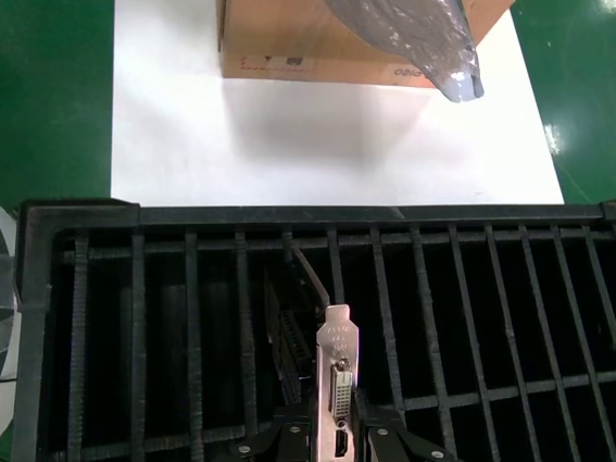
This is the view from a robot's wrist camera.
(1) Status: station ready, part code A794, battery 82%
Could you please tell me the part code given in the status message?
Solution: The part code is A794.
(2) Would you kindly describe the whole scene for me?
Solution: A gripper at the bottom of the view holds a circuit card with a metal bracket over a black container divided into narrow slots. Behind it, a cardboard box with a shiny silvery bag on it rests on a white surface.
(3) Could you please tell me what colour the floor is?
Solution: The floor is green.
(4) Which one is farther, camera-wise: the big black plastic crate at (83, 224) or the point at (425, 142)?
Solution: point at (425, 142)
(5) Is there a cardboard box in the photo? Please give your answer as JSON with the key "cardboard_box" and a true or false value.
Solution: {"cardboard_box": true}
